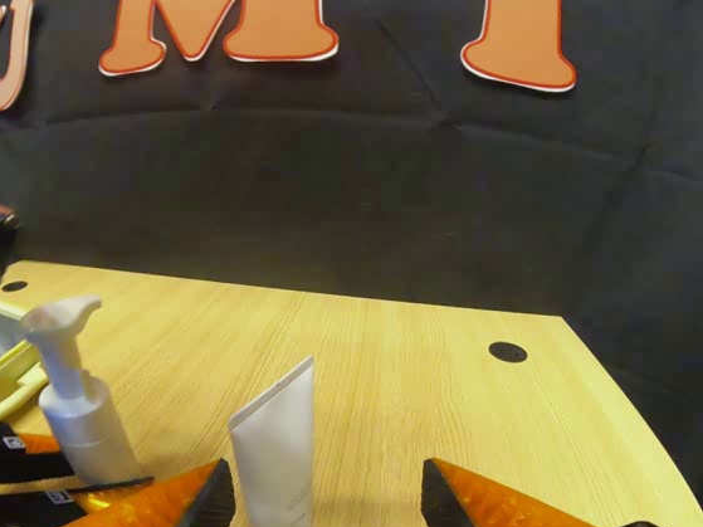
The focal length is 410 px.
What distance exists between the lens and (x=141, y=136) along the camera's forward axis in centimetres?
50.6

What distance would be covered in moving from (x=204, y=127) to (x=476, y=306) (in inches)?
19.29

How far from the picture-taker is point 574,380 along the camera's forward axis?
16.29 inches

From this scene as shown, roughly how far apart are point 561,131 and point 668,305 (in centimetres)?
37.7

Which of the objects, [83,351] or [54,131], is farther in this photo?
[54,131]

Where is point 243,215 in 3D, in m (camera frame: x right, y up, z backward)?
(-0.154, 0.079, -0.558)

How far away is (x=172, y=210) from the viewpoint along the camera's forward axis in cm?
56.2

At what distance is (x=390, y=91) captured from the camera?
45.8cm

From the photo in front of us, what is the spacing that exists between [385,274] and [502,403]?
27.3cm

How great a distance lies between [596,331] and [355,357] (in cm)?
42.3

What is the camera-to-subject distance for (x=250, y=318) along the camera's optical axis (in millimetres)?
521

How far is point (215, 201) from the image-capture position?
55.0cm

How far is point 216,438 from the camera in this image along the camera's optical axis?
303mm

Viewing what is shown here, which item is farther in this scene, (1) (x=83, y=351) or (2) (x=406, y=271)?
(2) (x=406, y=271)

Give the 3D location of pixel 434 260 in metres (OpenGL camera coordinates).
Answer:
(0.118, 0.005, -0.562)

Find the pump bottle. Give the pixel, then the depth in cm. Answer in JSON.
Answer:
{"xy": [82, 408], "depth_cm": 16.4}

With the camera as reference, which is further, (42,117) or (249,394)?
(42,117)

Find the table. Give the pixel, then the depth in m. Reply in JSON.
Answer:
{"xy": [421, 382], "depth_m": 0.404}

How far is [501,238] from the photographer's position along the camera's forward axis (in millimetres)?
532

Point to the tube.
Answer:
[277,472]
